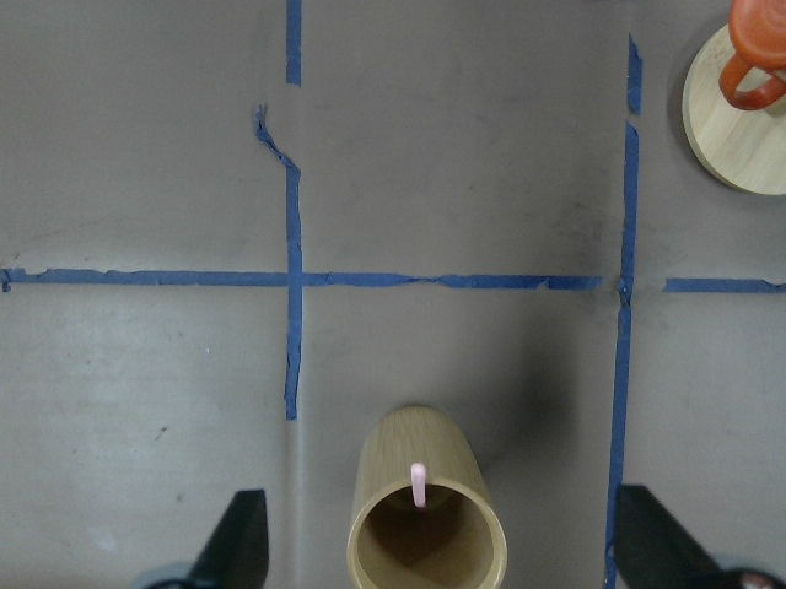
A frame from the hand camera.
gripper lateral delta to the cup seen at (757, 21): Right 15.4 cm.
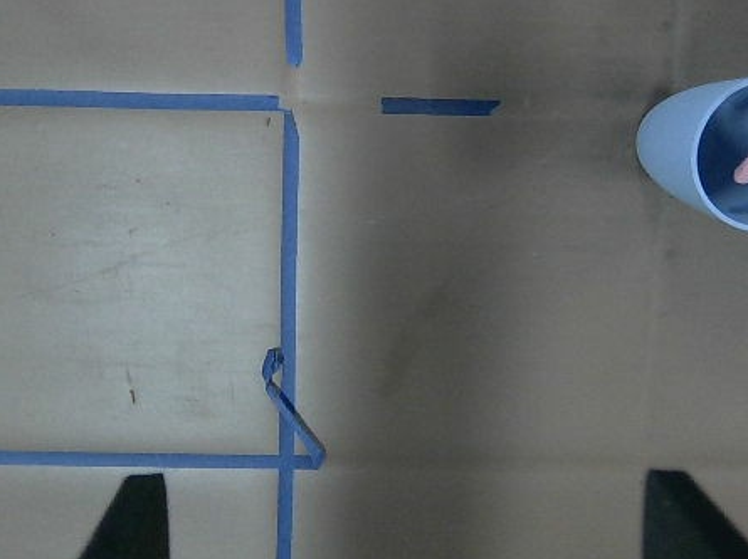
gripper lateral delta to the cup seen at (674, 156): Right 15.8 cm.
